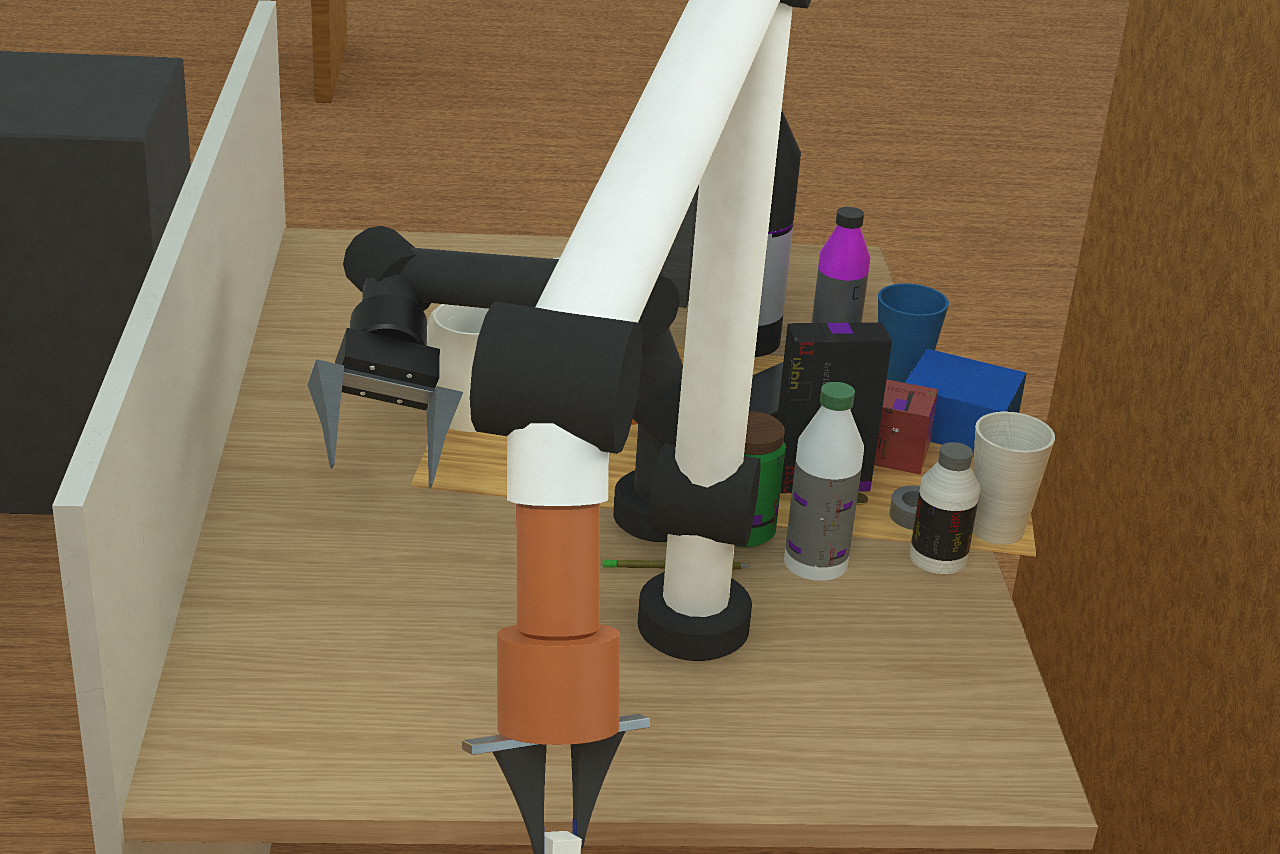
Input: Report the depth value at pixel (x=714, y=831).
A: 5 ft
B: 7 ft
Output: A
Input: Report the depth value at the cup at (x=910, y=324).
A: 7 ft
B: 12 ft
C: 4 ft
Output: A
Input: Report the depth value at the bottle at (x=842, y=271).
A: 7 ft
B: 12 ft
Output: A
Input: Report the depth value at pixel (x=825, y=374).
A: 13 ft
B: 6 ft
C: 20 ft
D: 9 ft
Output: B
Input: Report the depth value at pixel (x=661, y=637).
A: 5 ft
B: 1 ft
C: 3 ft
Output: A
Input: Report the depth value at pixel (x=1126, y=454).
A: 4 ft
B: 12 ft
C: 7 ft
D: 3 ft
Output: C
